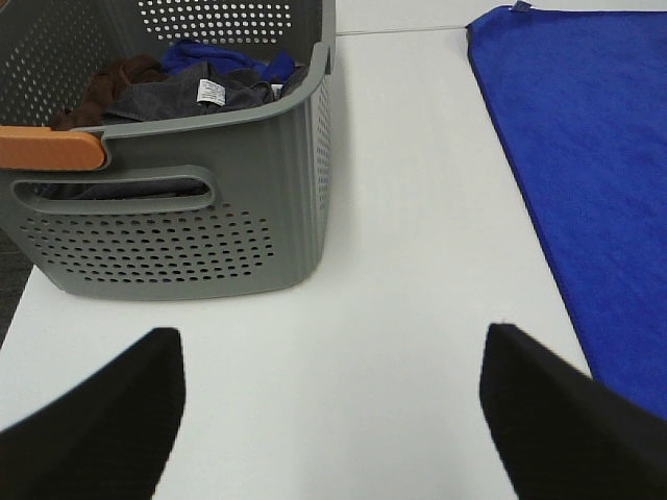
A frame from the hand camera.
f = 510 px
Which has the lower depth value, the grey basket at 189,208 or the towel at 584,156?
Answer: grey basket
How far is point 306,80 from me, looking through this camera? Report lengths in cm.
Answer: 29.2
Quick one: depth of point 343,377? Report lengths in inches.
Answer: 14.9
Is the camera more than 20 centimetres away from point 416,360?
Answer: Yes
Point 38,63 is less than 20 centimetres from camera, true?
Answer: No
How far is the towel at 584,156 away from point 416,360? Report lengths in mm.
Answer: 288
